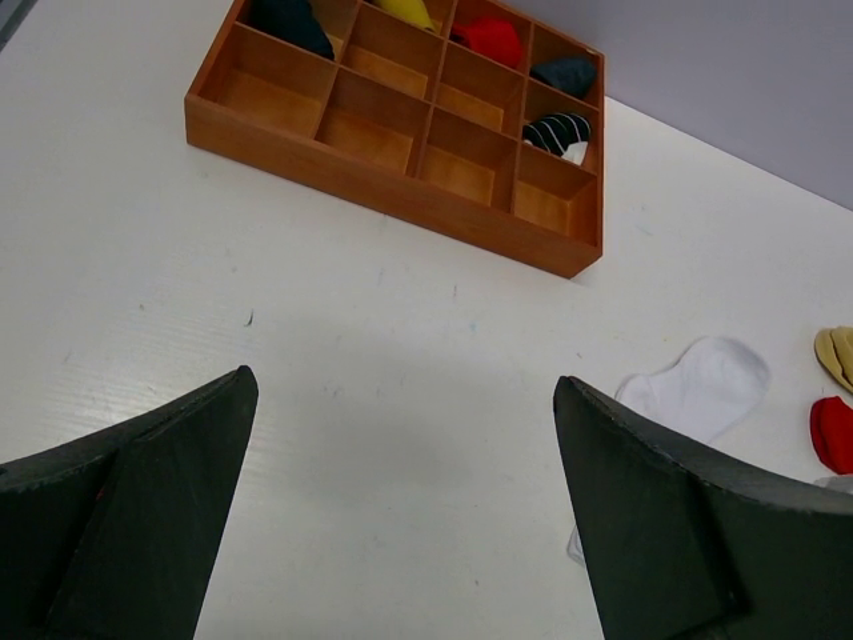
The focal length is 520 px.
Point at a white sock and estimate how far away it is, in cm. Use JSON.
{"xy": [717, 380], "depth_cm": 50.8}
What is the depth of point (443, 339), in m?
0.417
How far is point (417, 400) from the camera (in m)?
0.391
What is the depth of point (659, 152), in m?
0.609
